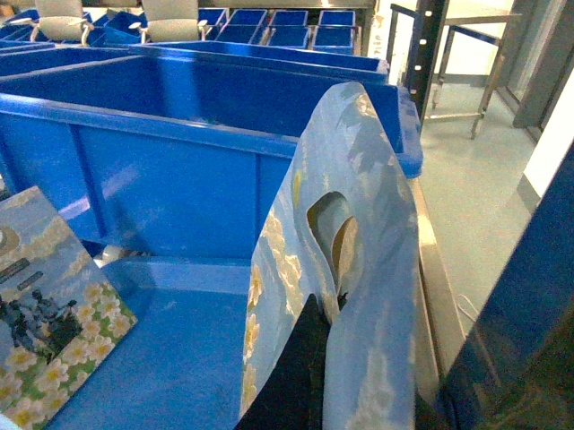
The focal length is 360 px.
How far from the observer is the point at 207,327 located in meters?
0.348

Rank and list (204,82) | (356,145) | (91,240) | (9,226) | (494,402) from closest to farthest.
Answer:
(356,145) < (494,402) < (9,226) < (91,240) < (204,82)

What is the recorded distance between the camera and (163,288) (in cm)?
38.9

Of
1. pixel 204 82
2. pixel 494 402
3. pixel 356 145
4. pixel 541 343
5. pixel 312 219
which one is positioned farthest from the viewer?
pixel 204 82

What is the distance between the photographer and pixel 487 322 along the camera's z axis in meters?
0.215

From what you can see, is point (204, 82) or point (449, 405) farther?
point (204, 82)

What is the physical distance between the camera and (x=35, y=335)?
0.262 metres

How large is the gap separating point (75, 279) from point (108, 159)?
123 millimetres

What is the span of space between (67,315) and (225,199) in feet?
0.528

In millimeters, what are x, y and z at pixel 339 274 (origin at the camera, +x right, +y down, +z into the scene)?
(10, 12, 84)

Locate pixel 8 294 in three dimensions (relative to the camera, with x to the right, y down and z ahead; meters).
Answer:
(-0.197, 0.050, 0.246)

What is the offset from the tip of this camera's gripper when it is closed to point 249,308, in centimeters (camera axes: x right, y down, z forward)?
(-3.0, 1.8, 6.9)

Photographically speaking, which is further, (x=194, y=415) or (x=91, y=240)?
(x=91, y=240)

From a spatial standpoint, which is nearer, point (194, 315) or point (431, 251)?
point (194, 315)

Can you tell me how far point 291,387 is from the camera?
0.214 ft

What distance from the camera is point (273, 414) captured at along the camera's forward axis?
0.060 meters

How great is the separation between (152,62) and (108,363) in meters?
0.549

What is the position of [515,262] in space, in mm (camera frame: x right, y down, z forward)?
(115, 22, 188)

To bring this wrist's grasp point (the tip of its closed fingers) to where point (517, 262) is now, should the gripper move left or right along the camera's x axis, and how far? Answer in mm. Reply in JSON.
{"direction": "right", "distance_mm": 106}

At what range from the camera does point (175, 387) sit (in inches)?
11.70

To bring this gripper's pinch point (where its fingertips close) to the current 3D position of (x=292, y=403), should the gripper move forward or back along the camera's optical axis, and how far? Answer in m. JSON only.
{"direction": "back", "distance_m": 0.039}

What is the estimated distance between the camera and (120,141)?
0.336m

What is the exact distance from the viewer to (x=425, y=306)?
1.205 feet

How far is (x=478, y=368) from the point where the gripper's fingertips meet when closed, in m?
0.175

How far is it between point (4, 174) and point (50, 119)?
114 mm

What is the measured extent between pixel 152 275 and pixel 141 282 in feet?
0.054

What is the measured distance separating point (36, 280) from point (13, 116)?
0.190 m
